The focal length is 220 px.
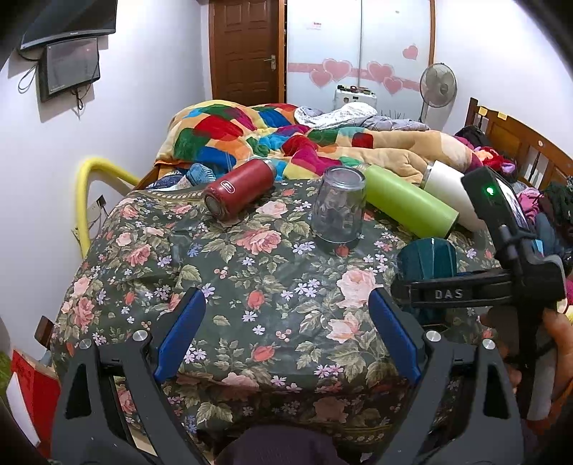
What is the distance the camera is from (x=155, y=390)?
4.5 centimetres

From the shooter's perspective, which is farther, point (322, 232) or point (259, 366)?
point (322, 232)

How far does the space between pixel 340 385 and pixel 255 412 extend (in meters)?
0.13

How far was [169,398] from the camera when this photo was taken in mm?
170

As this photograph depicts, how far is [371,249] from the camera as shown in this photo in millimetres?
271

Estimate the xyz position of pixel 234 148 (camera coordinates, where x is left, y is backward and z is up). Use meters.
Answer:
(0.157, -0.621, 0.247)

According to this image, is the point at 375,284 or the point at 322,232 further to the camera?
the point at 322,232

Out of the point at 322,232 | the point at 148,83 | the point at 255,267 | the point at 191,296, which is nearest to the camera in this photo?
the point at 191,296

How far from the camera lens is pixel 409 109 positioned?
5.664 ft

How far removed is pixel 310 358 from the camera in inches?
6.95

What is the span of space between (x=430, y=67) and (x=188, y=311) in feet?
6.59

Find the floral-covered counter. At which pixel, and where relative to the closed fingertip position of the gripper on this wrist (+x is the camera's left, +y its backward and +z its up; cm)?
(222, 272), offset (7.6, -12.0, -1.5)

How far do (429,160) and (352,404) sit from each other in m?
0.73

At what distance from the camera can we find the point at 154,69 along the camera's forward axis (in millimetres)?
1158

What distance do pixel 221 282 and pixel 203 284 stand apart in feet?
0.07

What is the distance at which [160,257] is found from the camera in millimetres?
307

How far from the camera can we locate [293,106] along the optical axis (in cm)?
103.4

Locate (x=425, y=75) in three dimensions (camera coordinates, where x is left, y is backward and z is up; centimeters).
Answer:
(-105.7, -111.3, 118.8)
